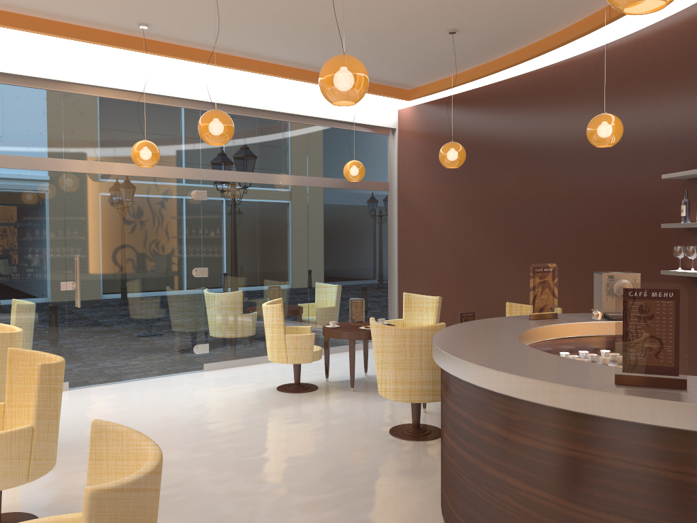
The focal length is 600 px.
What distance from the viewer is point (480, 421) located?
9.57 feet

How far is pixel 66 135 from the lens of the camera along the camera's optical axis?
6856 mm

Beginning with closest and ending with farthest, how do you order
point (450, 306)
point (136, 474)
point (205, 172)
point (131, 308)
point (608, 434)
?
point (136, 474), point (608, 434), point (131, 308), point (205, 172), point (450, 306)

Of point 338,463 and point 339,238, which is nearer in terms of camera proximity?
point 338,463

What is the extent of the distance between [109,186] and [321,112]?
322 cm

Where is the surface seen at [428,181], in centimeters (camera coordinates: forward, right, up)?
(916, 121, 121)

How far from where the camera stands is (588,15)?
20.4 ft

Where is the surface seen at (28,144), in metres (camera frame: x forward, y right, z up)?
(6.63, -3.52, 1.28)

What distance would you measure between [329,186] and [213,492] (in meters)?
5.64

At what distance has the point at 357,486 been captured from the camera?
13.6 ft

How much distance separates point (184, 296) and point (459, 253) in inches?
152

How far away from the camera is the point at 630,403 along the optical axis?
2.26m

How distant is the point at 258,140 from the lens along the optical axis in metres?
8.31

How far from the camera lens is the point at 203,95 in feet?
25.4

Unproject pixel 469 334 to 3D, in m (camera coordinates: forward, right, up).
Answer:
(3.77, 0.76, -0.46)

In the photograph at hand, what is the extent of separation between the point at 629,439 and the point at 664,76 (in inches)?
184

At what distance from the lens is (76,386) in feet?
22.9

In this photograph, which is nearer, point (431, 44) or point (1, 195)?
point (1, 195)

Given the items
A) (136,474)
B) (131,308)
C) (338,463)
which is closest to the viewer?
(136,474)

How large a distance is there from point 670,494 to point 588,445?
1.05 feet

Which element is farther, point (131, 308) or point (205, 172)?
point (205, 172)

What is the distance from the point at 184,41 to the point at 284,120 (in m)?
1.94

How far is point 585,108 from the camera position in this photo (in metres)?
6.78
